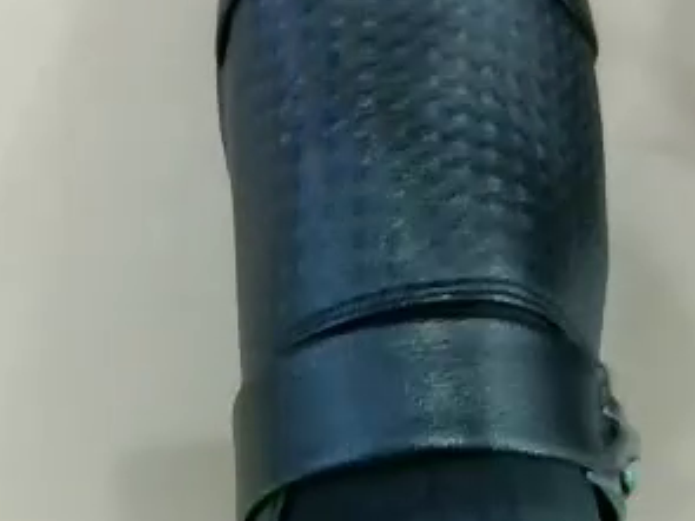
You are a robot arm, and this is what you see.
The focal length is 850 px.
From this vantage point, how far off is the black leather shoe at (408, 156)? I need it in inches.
5.9 in
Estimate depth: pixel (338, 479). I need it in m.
0.124 m
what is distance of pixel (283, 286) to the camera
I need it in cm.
14.1 cm
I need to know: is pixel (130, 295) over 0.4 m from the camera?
Nope
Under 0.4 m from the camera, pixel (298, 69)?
Yep
